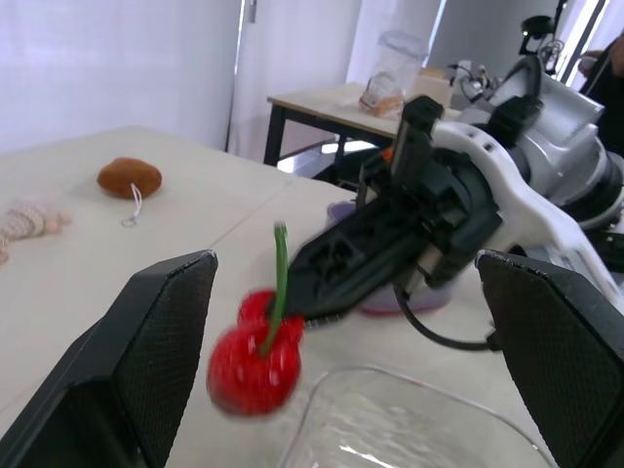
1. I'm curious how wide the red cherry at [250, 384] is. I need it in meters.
I'd say 0.028 meters.
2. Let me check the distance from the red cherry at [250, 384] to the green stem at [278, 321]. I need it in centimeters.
approx 2.1 centimeters
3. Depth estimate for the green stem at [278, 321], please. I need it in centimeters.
It's about 12.4 centimeters away.
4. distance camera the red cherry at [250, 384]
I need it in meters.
0.113 meters or so.
